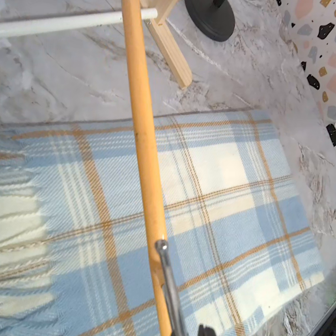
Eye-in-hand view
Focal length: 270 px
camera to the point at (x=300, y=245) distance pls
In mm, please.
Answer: 458 millimetres from the camera.
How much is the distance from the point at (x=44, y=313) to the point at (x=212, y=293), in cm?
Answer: They're about 19.9 centimetres apart.
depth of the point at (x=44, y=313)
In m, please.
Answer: Looks like 0.259 metres.
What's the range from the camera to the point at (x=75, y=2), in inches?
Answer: Close to 15.5 inches.
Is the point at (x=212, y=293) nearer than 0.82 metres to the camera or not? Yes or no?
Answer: yes
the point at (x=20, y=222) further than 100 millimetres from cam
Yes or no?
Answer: yes
